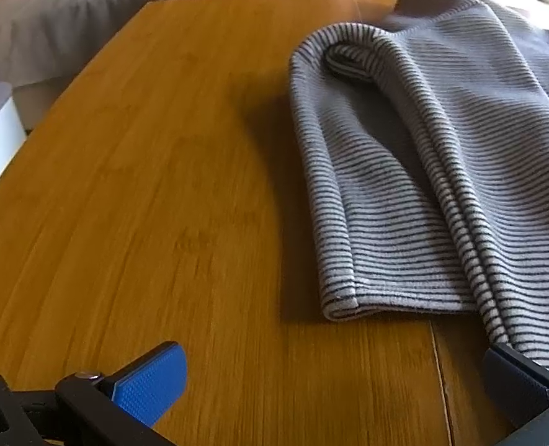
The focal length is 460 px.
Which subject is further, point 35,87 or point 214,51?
point 35,87

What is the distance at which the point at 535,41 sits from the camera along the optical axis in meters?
0.34

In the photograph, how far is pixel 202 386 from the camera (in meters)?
0.17

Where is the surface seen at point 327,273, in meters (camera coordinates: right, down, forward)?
(0.022, 0.021, 0.190)

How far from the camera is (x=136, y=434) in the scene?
0.08 metres

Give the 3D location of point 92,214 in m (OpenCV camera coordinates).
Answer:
(-0.105, -0.005, 0.252)

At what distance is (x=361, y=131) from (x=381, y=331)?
124mm

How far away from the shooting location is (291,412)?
0.16 m

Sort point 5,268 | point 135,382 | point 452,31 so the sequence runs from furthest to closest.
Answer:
point 452,31 > point 5,268 > point 135,382

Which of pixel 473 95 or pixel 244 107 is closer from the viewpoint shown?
pixel 473 95

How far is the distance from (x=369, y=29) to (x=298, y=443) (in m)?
0.26

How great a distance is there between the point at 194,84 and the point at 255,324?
9.27 inches

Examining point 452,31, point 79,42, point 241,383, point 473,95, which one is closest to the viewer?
point 241,383

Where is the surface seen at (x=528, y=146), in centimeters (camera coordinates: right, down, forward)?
(14.1, -4.4, 22.9)

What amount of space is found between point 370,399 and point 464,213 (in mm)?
94

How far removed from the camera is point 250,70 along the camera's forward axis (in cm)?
37.3

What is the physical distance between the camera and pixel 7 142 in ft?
2.23

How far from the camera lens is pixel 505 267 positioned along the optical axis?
0.592 ft

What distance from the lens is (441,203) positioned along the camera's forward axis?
210 mm

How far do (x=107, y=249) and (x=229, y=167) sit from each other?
0.09 m

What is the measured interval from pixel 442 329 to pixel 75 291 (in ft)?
0.56

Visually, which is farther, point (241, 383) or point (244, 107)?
point (244, 107)

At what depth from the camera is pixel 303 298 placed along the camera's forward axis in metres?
0.20
